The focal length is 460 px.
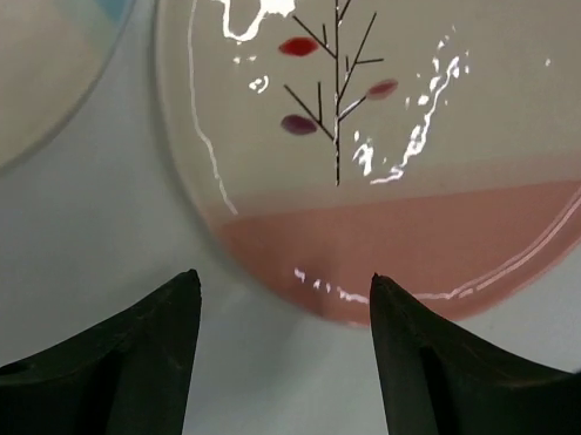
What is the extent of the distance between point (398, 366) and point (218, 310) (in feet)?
0.294

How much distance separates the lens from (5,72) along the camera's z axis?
0.437 ft

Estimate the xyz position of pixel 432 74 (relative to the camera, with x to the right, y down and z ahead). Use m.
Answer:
(0.053, -0.053, 0.169)

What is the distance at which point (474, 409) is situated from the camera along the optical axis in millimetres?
58

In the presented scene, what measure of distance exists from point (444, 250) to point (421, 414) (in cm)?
12.0

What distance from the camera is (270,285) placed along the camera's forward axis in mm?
177

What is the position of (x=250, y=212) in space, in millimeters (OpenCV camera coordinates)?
(-14, -2, 166)

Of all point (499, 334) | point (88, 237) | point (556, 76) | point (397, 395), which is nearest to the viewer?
point (397, 395)

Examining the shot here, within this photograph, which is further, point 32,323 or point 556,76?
point 556,76

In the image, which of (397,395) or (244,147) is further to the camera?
(244,147)

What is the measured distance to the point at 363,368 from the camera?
0.669 ft

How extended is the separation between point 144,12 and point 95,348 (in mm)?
102

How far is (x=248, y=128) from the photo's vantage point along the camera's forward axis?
0.517 ft

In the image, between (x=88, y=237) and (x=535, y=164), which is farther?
(x=535, y=164)

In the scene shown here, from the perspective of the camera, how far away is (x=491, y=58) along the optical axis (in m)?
0.173

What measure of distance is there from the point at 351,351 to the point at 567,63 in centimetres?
15.0

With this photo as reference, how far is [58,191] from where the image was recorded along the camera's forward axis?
15.0 cm

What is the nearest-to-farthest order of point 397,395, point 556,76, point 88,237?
point 397,395, point 88,237, point 556,76

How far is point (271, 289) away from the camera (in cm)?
17.8

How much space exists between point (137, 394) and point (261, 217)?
0.086m

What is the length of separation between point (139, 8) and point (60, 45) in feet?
0.082

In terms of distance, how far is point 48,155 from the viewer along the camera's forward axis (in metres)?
0.146

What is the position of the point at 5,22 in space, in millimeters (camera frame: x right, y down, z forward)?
(-78, -54, 130)
